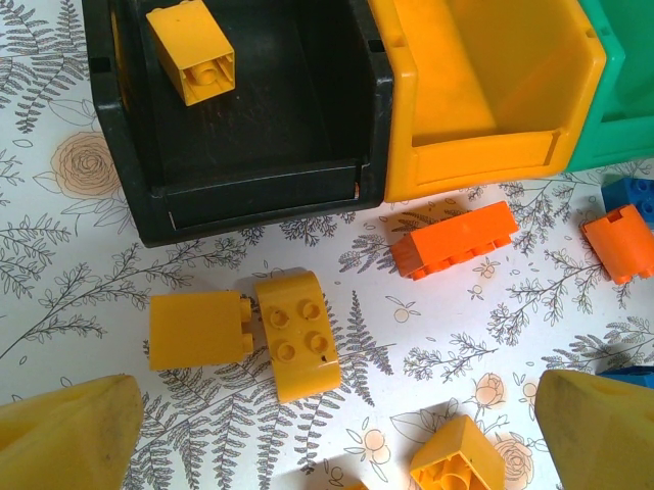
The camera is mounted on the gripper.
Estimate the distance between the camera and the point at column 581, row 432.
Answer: 7.8 cm
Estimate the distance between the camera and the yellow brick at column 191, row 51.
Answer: 20.6 cm
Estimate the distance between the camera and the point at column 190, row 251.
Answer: 21.2 cm
